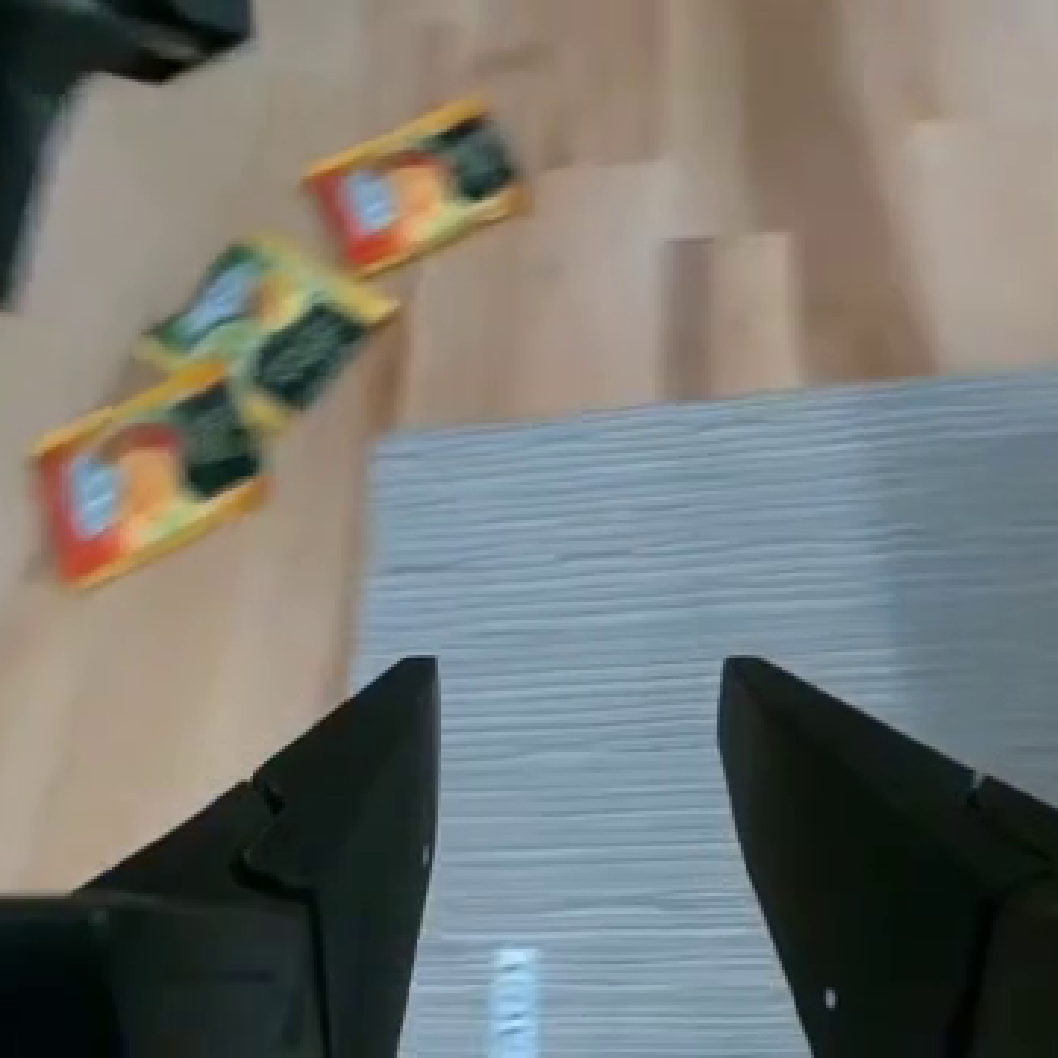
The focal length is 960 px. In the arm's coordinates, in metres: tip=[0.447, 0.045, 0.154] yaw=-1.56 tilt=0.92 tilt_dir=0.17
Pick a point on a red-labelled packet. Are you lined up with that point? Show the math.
Red-labelled packet: at (412, 189)
Going straight down, the gripper lands at: (678, 916)
Offset right in the image ≈ -0.077 m
Offset up in the image ≈ 0.264 m
Image right, in the arm's axes = (cos(yaw), sin(yaw)) = (cos(-1.56), sin(-1.56)) = (0.011, -1.000)
Image up, in the arm's axes = (-sin(yaw), cos(yaw)) = (1.000, 0.011)
Move = offset right × image right + offset up × image up = -0.077 × (0.011, -1.000) + 0.264 × (1.000, 0.011) = (0.263, 0.080) m
New position = tip + move = (0.447, 0.045) + (0.263, 0.080) = (0.710, 0.125) m
Distance to move = √(0.263² + 0.080²) = 0.275 m
Lined up (within 0.02 m)? 0.275 ≥ 0.02, so no
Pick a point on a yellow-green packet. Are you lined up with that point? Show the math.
Yellow-green packet: at (283, 318)
Going straight down, the gripper lands at: (678, 916)
Offset right in the image ≈ -0.124 m
Offset up in the image ≈ 0.206 m
Image right, in the arm's axes = (cos(yaw), sin(yaw)) = (cos(-1.56), sin(-1.56)) = (0.011, -1.000)
Image up, in the arm's axes = (-sin(yaw), cos(yaw)) = (1.000, 0.011)
Move = offset right × image right + offset up × image up = -0.124 × (0.011, -1.000) + 0.206 × (1.000, 0.011) = (0.205, 0.126) m
New position = tip + move = (0.447, 0.045) + (0.205, 0.126) = (0.652, 0.171) m
Distance to move = √(0.205² + 0.126²) = 0.241 m
Lined up (within 0.02 m)? 0.241 ≥ 0.02, so no
